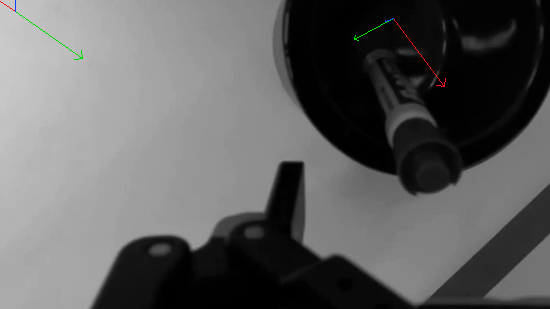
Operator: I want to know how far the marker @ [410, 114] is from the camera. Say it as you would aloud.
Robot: Seventeen centimetres
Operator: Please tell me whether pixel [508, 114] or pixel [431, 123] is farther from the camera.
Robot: Pixel [508, 114]
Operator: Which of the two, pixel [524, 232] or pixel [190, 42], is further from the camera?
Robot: Pixel [524, 232]
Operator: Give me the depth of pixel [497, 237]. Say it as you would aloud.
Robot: Twenty-nine centimetres
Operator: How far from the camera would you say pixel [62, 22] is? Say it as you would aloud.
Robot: Twenty-five centimetres
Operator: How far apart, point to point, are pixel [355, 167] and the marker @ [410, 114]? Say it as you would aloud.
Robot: Eleven centimetres
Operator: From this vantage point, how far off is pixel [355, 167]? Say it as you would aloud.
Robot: Twenty-seven centimetres
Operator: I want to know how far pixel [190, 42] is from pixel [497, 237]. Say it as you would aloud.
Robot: Twenty centimetres
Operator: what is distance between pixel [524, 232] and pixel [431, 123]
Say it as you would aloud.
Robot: Seventeen centimetres
